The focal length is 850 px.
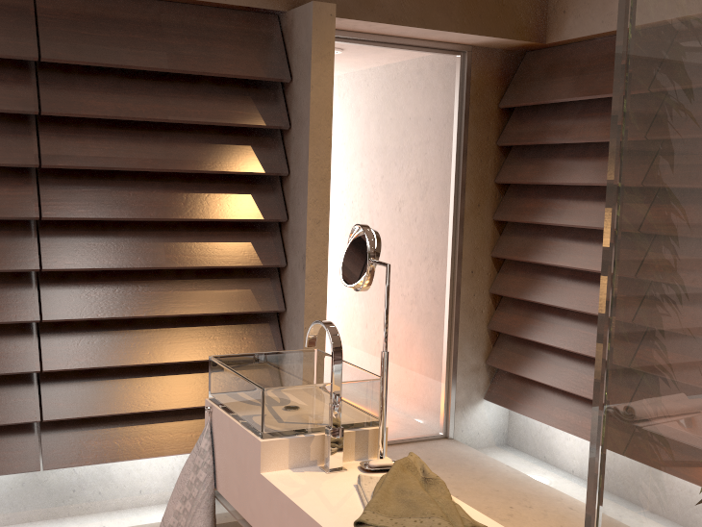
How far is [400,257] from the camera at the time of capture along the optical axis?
4.22 meters

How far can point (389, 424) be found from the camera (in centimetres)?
429

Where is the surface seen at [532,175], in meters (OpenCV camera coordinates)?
(0.88, -0.42, 4.16)

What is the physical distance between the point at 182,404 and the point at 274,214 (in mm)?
854

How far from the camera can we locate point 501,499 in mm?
3601

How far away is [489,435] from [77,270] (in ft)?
7.83

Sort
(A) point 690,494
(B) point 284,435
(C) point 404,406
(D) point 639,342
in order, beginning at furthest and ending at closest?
(C) point 404,406
(B) point 284,435
(D) point 639,342
(A) point 690,494

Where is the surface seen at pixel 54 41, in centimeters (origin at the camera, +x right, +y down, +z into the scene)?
(-108, -80, 307)

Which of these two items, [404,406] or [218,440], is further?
[404,406]

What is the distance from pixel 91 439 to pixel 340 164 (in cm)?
167

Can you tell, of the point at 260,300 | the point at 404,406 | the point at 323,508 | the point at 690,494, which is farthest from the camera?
the point at 404,406

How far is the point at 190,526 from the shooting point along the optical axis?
2.30 metres

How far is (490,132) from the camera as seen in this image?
4.36 m

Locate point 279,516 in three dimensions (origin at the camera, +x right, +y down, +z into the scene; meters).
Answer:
(-0.16, 0.58, 1.93)

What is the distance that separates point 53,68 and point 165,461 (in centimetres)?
165

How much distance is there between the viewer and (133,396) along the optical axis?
3.33 metres

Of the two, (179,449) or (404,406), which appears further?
(404,406)

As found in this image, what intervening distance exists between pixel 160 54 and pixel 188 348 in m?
1.15

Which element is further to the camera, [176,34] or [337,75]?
[337,75]

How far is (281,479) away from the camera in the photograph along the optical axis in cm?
199

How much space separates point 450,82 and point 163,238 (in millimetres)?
1724

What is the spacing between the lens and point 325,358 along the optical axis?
8.13 ft

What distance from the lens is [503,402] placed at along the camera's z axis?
172 inches
